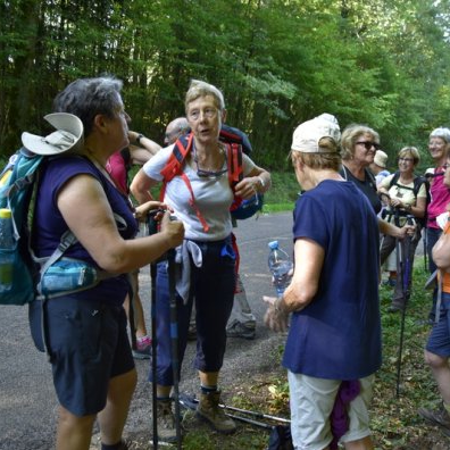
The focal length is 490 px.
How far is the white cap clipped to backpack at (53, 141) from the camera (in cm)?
194.7
